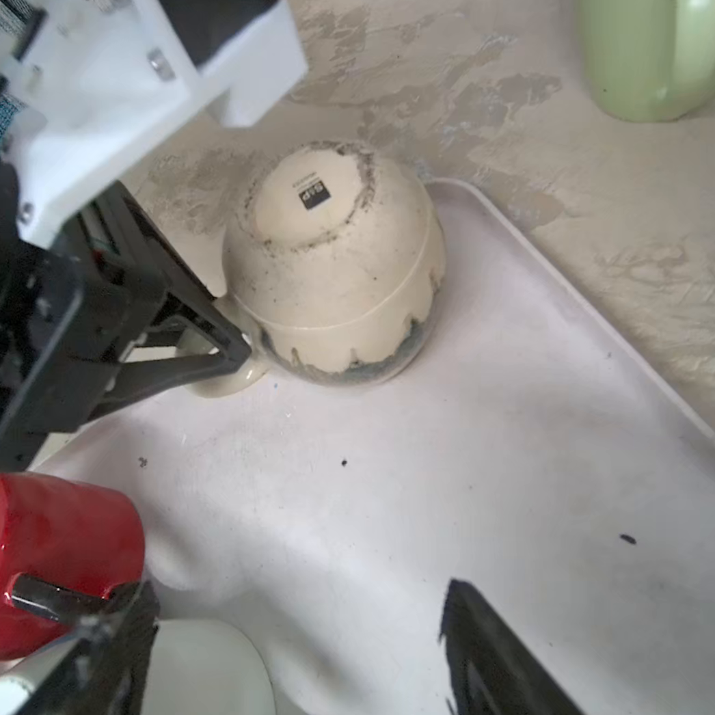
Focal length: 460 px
breadth of the cream mug at <332, 266> (inches) = 3.6
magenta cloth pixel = not in the image
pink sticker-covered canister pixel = pink sticker-covered canister not found
the pale tray at <573, 478> depth (inches) = 7.3
